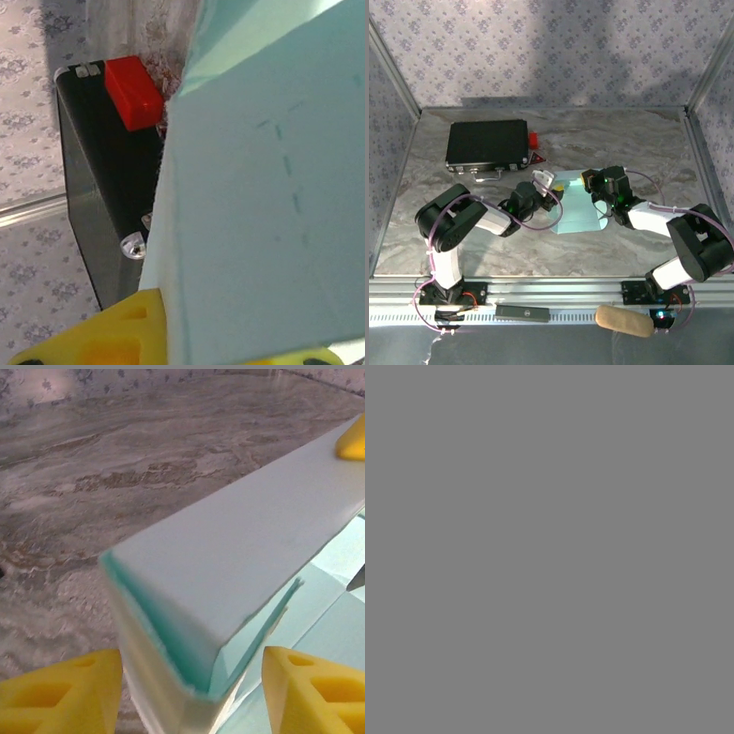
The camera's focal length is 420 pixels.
Estimate depth: the black case at pixel x=92, y=188. Answer in mm. A rough figure will do. Digits only.
=> 358
Figure out whether the black case at pixel x=92, y=188 lies left or right of the hand.
=> left
